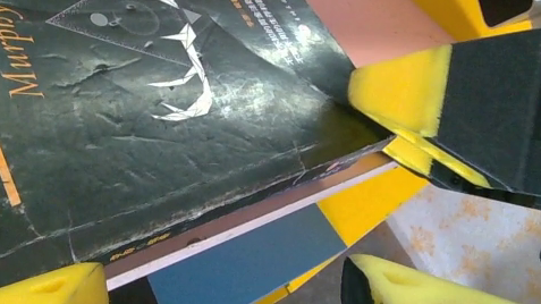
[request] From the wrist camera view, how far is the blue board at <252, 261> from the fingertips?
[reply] It measures 16.0 in.
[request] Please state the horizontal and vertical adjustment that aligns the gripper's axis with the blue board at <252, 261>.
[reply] Move 1.0 in to the right and 11.0 in down.
